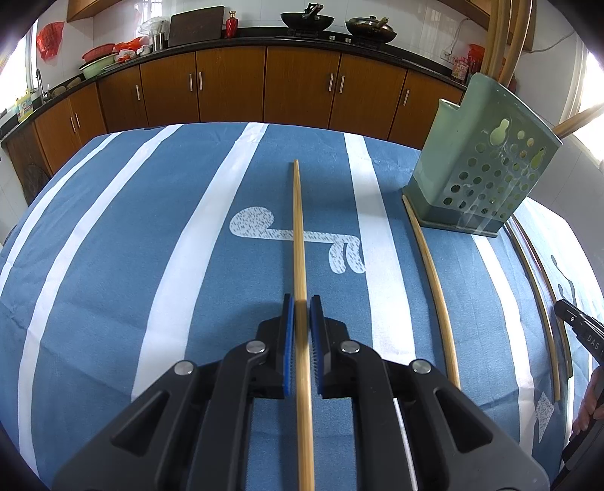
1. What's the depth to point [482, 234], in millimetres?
192mm
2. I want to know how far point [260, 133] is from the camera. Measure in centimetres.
26.0cm
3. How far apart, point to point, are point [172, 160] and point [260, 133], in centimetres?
11.2cm
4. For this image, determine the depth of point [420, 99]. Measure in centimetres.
99.7cm
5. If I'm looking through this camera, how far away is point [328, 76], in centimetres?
94.9cm
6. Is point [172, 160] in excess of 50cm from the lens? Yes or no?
No
